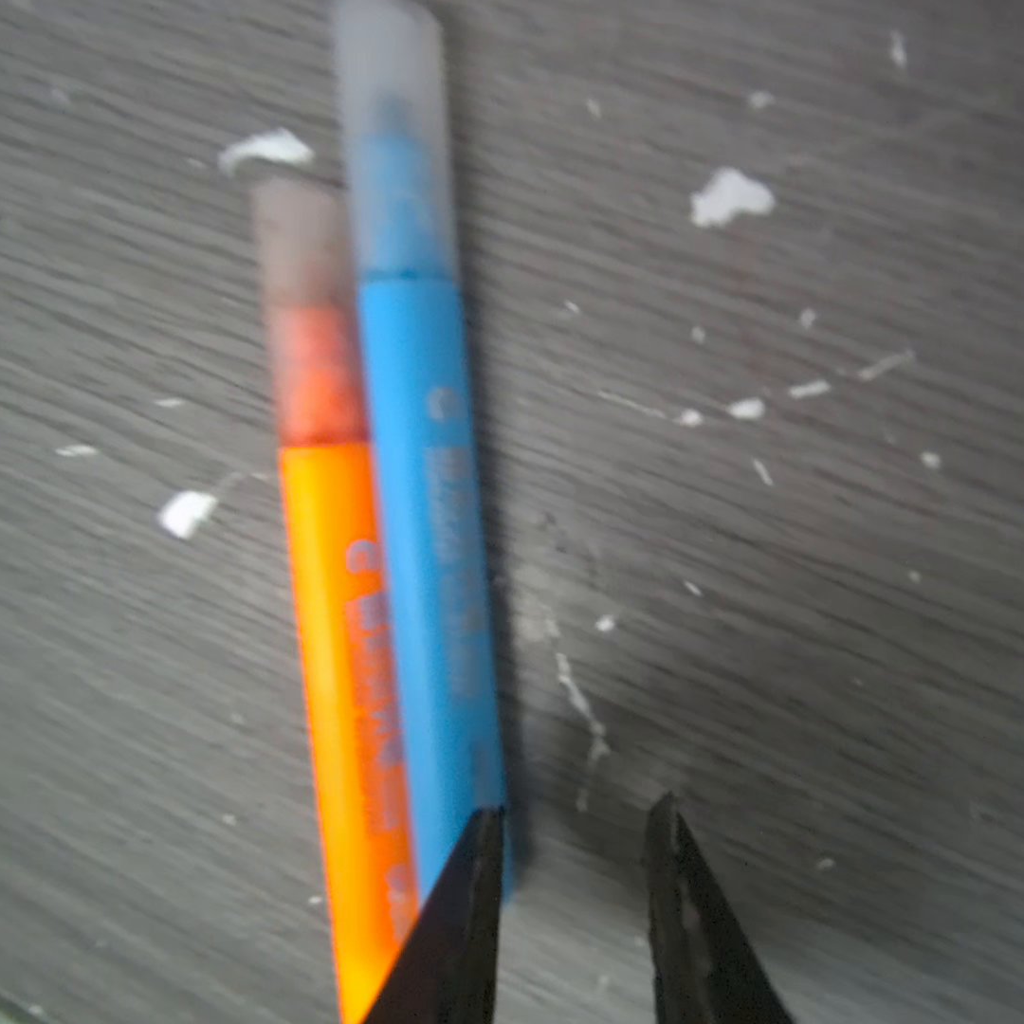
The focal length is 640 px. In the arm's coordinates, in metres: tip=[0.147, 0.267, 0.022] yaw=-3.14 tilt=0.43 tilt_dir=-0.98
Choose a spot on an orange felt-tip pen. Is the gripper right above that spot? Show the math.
Orange felt-tip pen: pixel (339, 640)
Spot straight below the gripper: (594, 787)
Offset right in the picture ≈ -0.037 m
Offset up in the picture ≈ 0.026 m
Picture right, in the arm's axes = (cos(yaw), sin(yaw)) = (cos(-3.14), sin(-3.14)) = (-1.000, -0.002)
Picture up, in the arm's axes = (-sin(yaw), cos(yaw)) = (0.002, -1.000)
Move = offset right × picture right + offset up × picture up = -0.037 × (-1.000, -0.002) + 0.026 × (0.002, -1.000) = (0.037, -0.026) m
Goal = tip + move = (0.147, 0.267) + (0.037, -0.026) = (0.184, 0.241) m
Length of the move = √(0.037² + (-0.026)²) = 0.045 m
Lined up (within 0.02 m)? 0.045 ≥ 0.02, so no
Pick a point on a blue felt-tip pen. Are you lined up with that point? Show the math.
Blue felt-tip pen: pixel (429, 491)
Spot straight below the gripper: (594, 787)
Offset right in the picture ≈ -0.022 m
Offset up in the picture ≈ 0.048 m
Picture right, in the arm's axes = (cos(yaw), sin(yaw)) = (cos(-3.14), sin(-3.14)) = (-1.000, -0.002)
Picture up, in the arm's axes = (-sin(yaw), cos(yaw)) = (0.002, -1.000)
Move = offset right × picture right + offset up × picture up = -0.022 × (-1.000, -0.002) + 0.048 × (0.002, -1.000) = (0.022, -0.048) m
Goal = tip + move = (0.147, 0.267) + (0.022, -0.048) = (0.169, 0.219) m
Length of the move = √(0.022² + (-0.048)²) = 0.053 m
Lined up (within 0.02 m)? 0.053 ≥ 0.02, so no
